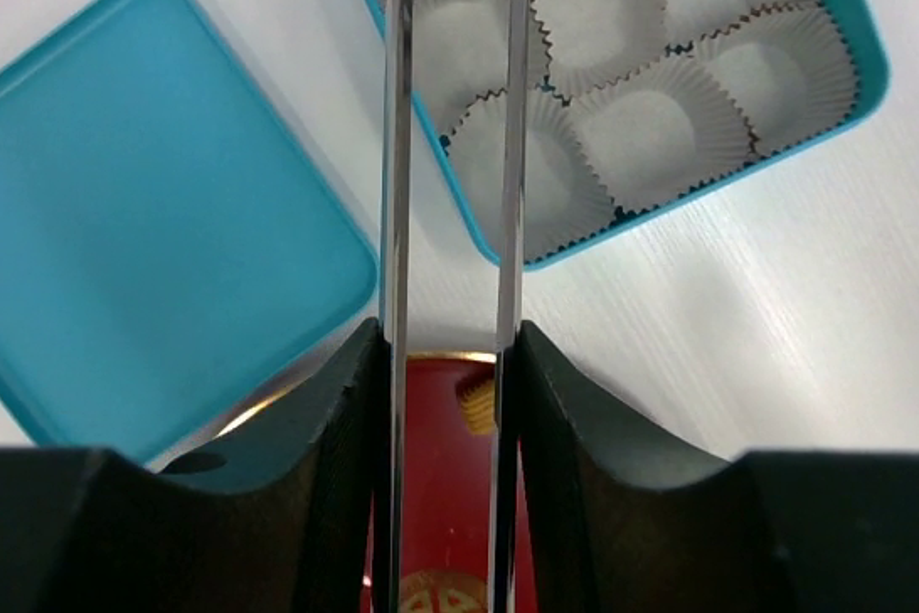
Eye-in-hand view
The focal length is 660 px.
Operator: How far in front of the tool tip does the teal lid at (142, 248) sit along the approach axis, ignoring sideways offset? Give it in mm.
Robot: 126 mm
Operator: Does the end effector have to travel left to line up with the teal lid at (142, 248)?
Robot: yes
